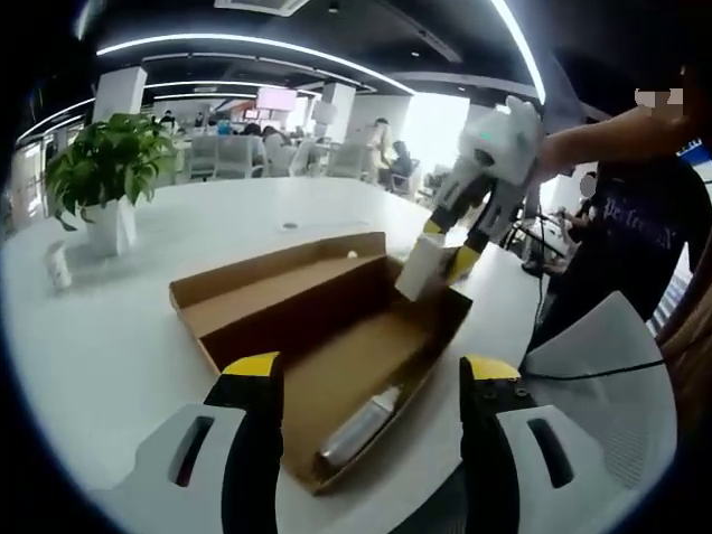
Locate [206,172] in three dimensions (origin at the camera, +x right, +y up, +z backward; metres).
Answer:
(-1.773, 1.081, -2.230)

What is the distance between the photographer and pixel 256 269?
0.368 meters

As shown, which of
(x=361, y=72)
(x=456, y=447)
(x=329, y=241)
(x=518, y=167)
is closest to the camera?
(x=518, y=167)

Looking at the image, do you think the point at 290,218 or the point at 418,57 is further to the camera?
the point at 418,57

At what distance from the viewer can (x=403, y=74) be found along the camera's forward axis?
3734mm

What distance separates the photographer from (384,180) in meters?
3.397

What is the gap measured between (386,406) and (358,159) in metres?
3.157

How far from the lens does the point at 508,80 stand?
231.1 cm

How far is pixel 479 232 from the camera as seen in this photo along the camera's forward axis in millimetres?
218

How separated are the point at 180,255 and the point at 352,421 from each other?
0.438 m

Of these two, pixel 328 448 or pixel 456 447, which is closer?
pixel 328 448

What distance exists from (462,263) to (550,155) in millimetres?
161

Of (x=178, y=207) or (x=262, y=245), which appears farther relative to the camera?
(x=178, y=207)

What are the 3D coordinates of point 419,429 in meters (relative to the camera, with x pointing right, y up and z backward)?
(0.068, -0.182, -0.212)

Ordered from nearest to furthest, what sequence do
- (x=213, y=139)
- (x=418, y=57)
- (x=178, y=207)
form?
(x=178, y=207)
(x=213, y=139)
(x=418, y=57)

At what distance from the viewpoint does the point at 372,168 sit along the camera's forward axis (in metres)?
2.937

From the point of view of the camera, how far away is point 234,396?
0.068 metres

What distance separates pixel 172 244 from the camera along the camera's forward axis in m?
0.413

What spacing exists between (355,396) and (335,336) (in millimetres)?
95

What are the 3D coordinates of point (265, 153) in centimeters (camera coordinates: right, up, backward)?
(-97.9, 119.9, -221.1)

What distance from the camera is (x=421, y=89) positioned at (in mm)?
4221

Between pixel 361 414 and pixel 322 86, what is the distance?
6.936m

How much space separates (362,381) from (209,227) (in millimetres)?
508
